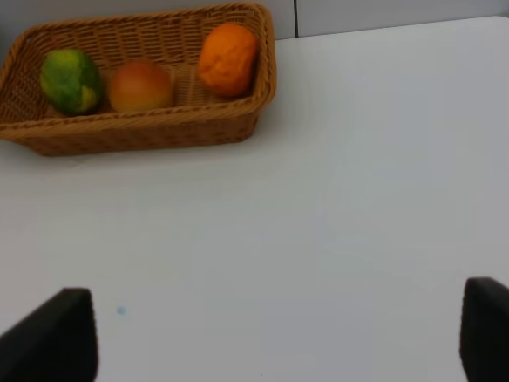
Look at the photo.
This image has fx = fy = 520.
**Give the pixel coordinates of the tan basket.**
column 139, row 130

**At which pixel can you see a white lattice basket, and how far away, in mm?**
White lattice basket not found.

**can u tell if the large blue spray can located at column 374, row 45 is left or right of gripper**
Large blue spray can not visible.

